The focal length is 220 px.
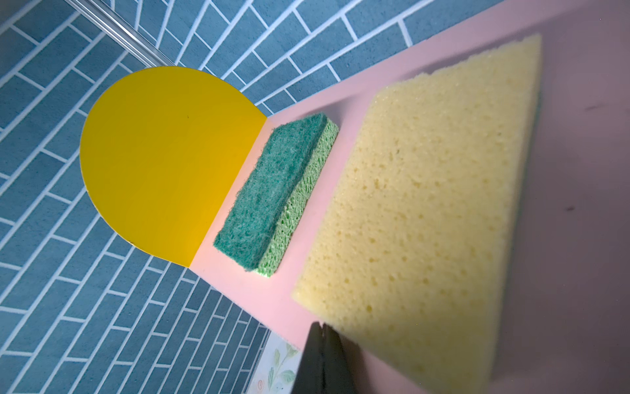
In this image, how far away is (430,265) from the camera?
74 millimetres

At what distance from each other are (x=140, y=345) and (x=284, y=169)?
2.051 feet

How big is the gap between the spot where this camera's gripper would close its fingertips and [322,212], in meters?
0.068

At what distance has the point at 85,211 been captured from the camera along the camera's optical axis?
0.449 metres

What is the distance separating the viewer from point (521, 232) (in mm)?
74

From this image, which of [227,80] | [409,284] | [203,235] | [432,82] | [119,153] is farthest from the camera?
[227,80]

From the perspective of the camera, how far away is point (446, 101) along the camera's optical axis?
0.323 ft

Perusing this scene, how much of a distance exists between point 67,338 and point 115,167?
0.481 m

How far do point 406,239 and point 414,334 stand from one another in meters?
0.029

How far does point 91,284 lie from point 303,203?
1.877ft

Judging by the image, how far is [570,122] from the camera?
3.09 inches

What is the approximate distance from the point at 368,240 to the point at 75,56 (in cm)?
67.6

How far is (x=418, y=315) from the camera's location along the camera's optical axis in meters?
0.070

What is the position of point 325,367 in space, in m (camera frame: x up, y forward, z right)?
(-0.047, 0.069, 0.001)

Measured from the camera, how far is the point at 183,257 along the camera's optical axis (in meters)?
0.239

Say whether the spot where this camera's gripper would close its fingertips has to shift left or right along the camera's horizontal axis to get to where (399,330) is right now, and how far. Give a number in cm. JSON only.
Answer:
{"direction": "right", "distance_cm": 2.6}

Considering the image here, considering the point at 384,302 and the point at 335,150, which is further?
the point at 335,150

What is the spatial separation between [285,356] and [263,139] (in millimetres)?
575

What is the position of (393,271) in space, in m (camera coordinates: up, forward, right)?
(-0.022, 0.080, 0.026)

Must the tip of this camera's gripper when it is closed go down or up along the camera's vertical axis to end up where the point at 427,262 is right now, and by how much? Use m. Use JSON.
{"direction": "up", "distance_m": 0.033}

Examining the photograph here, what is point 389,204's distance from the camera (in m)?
0.093

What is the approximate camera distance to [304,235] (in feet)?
0.475

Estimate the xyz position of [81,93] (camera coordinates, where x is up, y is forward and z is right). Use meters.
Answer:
(0.212, 0.443, -0.479)

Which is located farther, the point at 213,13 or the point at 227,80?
the point at 227,80

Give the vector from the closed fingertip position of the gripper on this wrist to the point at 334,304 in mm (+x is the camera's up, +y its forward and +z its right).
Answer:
(13, -5, 7)

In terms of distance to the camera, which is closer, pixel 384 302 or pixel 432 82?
pixel 384 302

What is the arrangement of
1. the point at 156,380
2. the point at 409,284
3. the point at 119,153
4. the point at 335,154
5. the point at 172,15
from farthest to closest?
the point at 156,380 > the point at 172,15 > the point at 119,153 > the point at 335,154 > the point at 409,284
